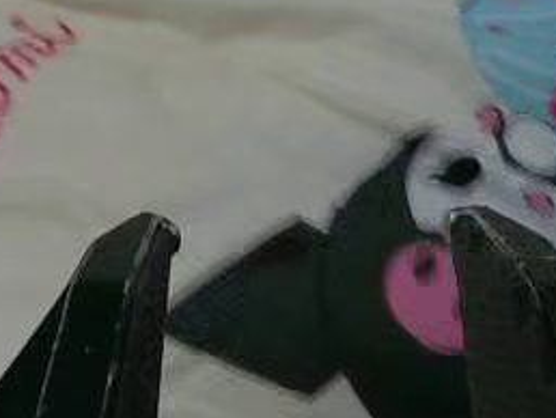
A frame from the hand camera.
| deeper of the spot at (85, 294) and the spot at (14, 246) | spot at (14, 246) |
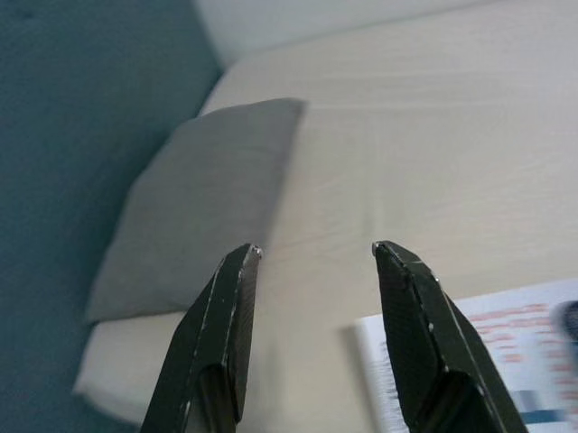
| deeper of the spot at (309, 137) and the spot at (55, 379) | spot at (309, 137) |
